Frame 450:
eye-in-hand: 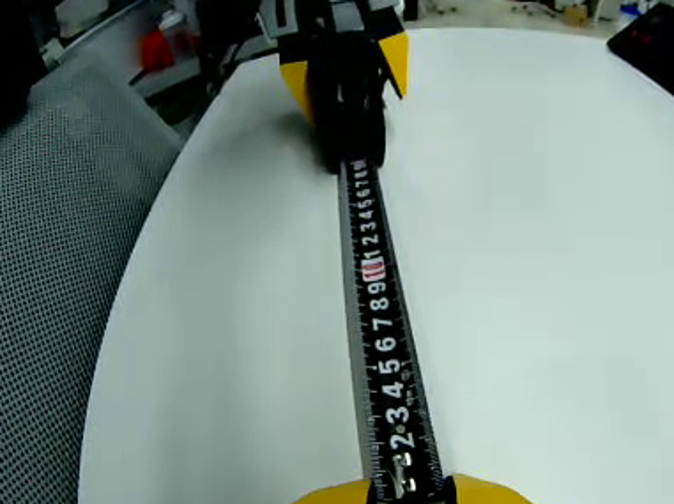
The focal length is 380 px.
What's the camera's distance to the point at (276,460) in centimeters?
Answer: 13 centimetres
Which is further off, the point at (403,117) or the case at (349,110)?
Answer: the point at (403,117)
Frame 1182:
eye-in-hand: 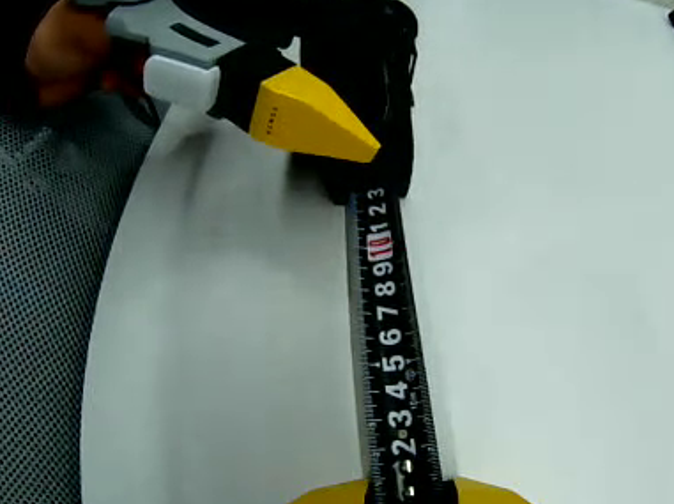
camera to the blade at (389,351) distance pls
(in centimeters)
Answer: 12 centimetres
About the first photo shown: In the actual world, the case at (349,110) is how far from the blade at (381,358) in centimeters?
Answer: 16 centimetres
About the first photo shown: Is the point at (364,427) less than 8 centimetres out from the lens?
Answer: no
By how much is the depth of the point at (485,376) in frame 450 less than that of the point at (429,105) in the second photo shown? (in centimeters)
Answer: 7 centimetres
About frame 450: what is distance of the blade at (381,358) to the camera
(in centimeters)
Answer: 14 centimetres
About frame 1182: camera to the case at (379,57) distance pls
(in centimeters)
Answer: 15 centimetres
